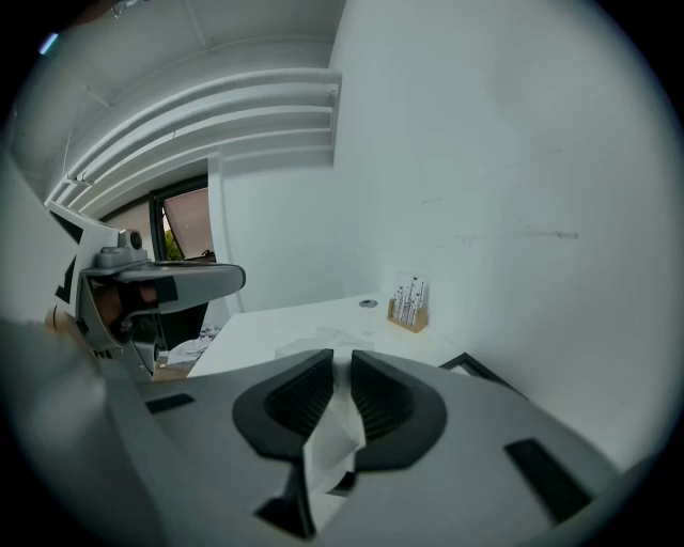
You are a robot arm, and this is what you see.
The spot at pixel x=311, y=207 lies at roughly 119 cm from the camera.
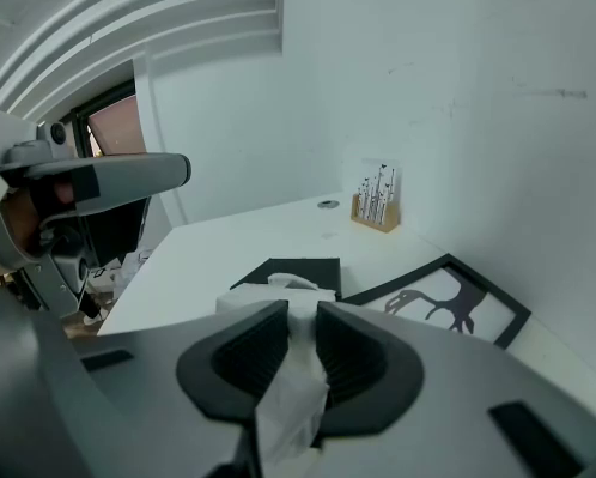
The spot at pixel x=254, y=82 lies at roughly 88 cm from the camera.
